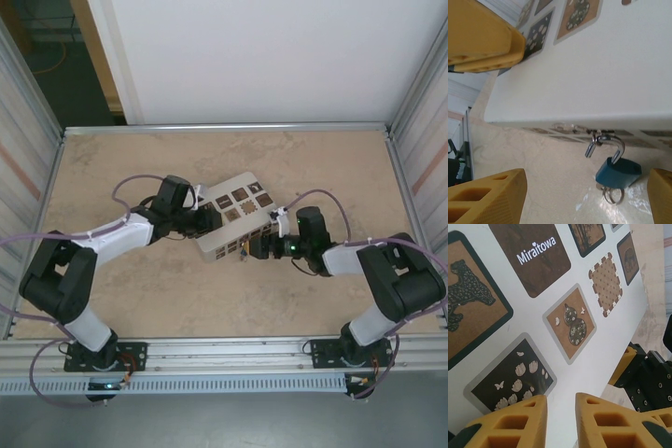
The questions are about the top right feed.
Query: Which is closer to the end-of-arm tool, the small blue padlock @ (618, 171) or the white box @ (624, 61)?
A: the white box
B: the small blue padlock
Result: B
